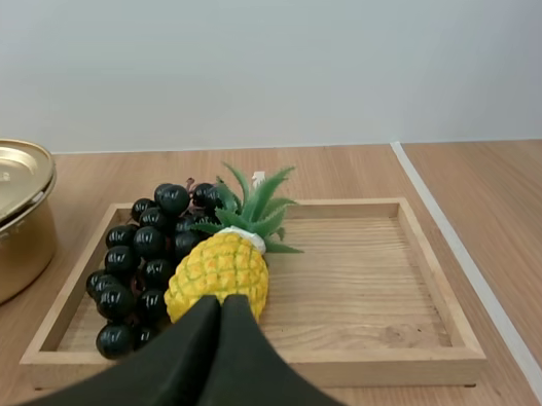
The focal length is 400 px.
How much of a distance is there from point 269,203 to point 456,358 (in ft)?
0.50

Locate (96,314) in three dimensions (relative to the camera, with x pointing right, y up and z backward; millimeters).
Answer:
(-120, -76, -271)

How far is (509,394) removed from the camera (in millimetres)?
224

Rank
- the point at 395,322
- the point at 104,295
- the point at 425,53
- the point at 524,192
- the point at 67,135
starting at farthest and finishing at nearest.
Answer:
the point at 67,135 → the point at 425,53 → the point at 524,192 → the point at 395,322 → the point at 104,295

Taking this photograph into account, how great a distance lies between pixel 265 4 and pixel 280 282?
27.8 cm

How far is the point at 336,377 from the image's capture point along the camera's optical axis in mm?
226

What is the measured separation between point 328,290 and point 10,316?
0.23 meters

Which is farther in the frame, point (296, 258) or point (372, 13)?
point (372, 13)

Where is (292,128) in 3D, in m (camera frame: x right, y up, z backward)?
(0.026, 0.088, -0.476)

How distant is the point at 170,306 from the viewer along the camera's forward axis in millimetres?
222

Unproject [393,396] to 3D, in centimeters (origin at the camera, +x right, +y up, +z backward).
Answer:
(7.0, -11.0, -22.5)

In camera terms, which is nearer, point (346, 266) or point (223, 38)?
point (346, 266)

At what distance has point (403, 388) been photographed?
9.01 inches

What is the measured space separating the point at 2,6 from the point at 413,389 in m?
0.50

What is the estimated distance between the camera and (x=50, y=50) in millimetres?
423

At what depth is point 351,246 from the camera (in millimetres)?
321

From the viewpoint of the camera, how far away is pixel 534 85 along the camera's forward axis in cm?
44.6

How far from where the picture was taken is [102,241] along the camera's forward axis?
0.32 metres

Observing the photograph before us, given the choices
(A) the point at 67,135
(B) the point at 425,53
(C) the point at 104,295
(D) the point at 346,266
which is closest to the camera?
(C) the point at 104,295

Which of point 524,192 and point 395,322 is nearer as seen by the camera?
point 395,322

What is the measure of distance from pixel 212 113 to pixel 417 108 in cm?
23.7

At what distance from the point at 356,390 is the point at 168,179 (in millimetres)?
293

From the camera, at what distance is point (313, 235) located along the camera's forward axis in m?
0.33
